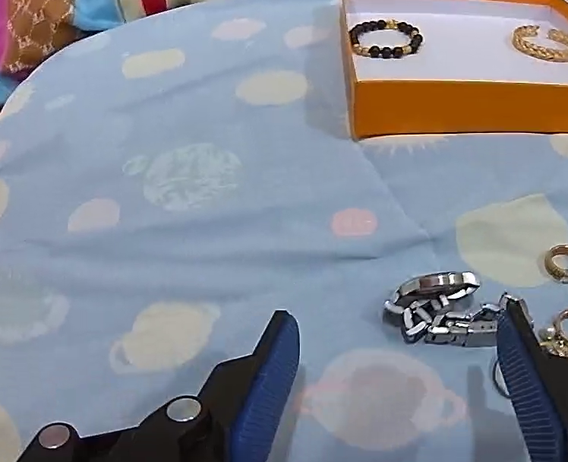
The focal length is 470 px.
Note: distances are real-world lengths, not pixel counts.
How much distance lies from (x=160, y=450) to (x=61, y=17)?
0.451 meters

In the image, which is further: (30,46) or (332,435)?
(30,46)

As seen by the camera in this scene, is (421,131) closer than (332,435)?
No

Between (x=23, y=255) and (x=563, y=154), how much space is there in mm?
282

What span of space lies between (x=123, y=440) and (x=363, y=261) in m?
0.123

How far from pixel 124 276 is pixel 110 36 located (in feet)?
0.994

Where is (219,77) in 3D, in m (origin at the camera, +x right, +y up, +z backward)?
(-0.047, 0.103, -0.306)

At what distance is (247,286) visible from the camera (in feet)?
0.594

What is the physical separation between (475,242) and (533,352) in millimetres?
98

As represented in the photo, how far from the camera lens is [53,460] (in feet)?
0.231

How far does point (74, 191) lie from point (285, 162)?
0.116 m

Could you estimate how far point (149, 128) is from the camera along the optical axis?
10.55 inches

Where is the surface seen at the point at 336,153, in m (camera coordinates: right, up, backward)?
(0.026, 0.039, -0.234)

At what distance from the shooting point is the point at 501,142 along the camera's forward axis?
22.6cm

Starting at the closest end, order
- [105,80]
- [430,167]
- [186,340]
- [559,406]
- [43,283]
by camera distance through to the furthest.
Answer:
[559,406] → [186,340] → [43,283] → [430,167] → [105,80]

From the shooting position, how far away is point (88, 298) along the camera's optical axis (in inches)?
7.23

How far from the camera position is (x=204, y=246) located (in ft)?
0.649

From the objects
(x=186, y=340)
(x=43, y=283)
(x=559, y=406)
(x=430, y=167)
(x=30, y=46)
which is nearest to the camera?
(x=559, y=406)

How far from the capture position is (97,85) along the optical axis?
12.67 inches

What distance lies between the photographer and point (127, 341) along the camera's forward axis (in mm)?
167

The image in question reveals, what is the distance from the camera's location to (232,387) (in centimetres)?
9.2

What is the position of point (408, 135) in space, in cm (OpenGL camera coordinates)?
(6.5, 5.1, -23.8)

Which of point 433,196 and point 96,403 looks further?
point 433,196
